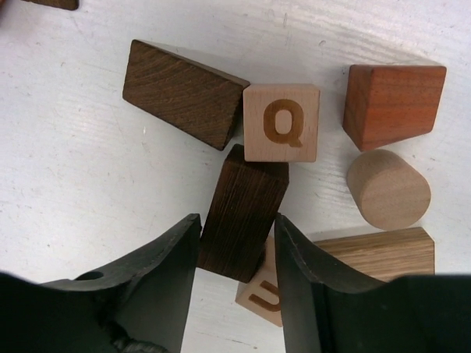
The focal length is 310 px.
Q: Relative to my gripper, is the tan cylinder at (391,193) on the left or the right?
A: right
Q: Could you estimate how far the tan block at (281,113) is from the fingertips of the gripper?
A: 0.057m
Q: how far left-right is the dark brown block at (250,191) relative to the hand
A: right 0.007m
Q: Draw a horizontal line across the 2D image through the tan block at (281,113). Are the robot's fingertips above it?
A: no
